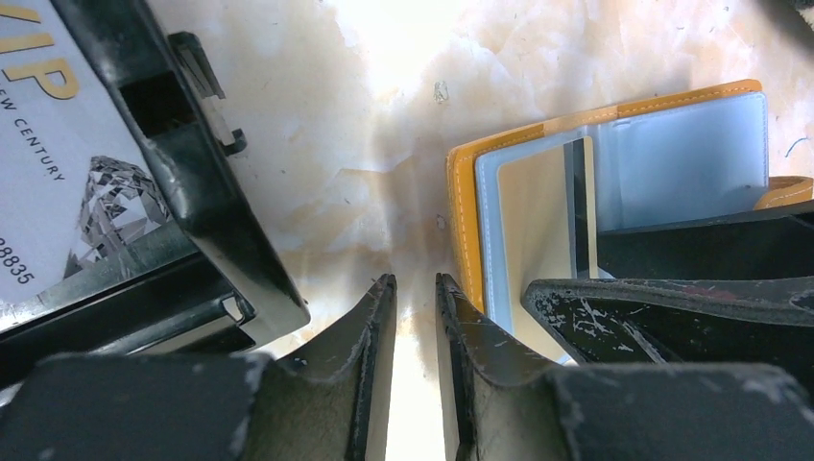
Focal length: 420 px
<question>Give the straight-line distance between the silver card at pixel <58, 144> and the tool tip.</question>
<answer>approximately 10.6 cm</answer>
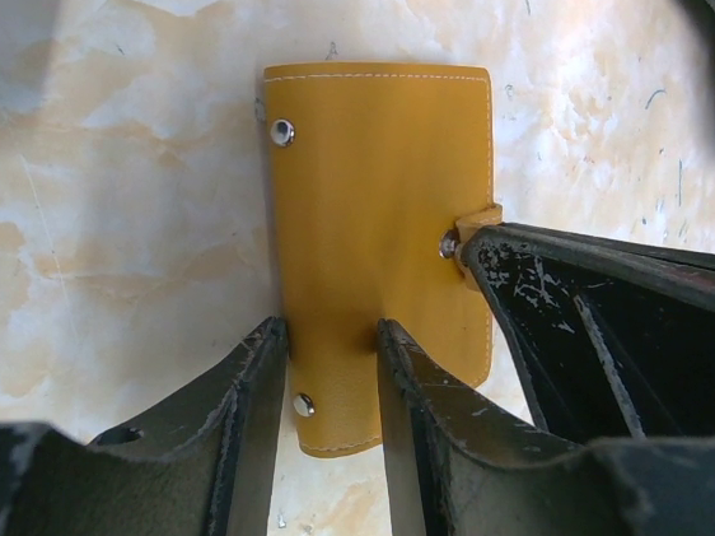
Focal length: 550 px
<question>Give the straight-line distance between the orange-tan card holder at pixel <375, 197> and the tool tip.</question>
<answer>approximately 3.8 cm</answer>
